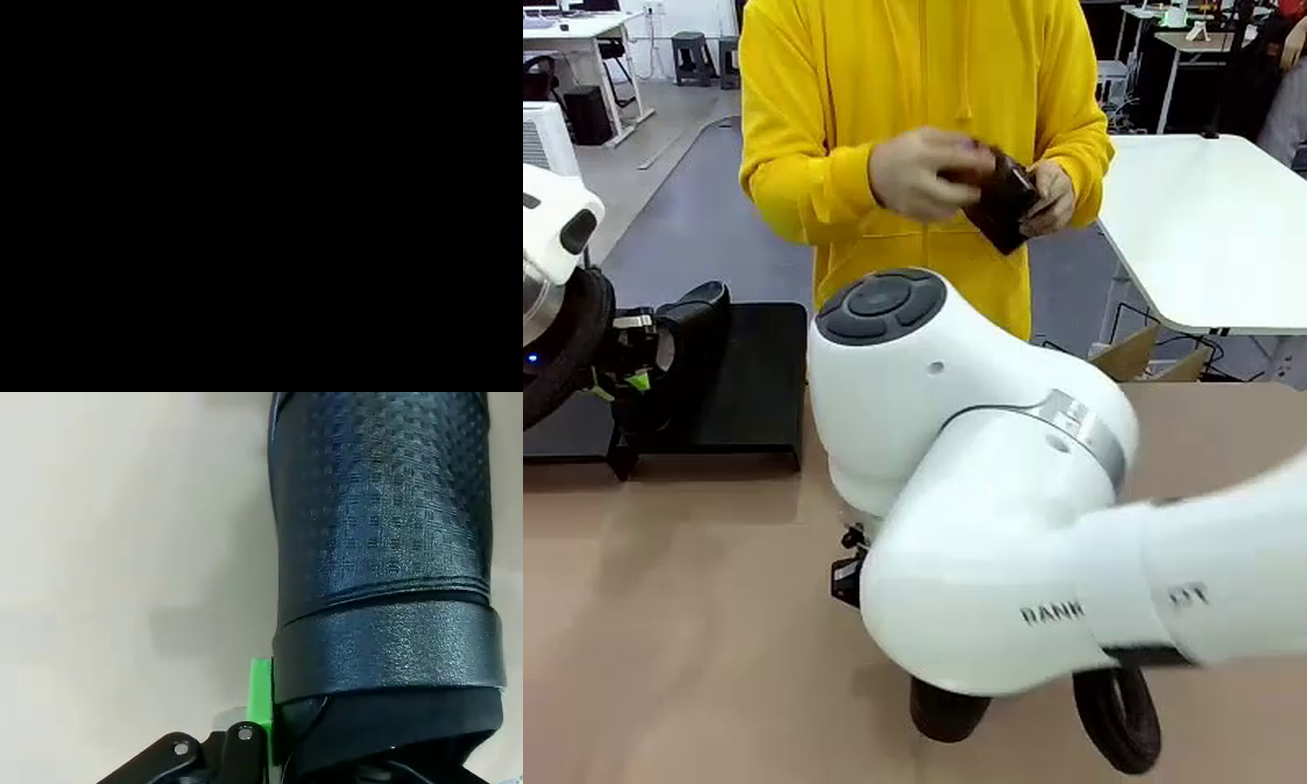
Guess how far the spot at <35, 782> is from the lens.
Answer:
About 250 mm
How much distance separates the camera from the held shoe at <379, 511>?
Answer:
About 107 mm
Find the distance between the spot at <428, 777> and the camera.
Answer:
About 84 mm
How far is the tabletop at <83, 511> from where the picture was taken?
Answer:
About 177 mm
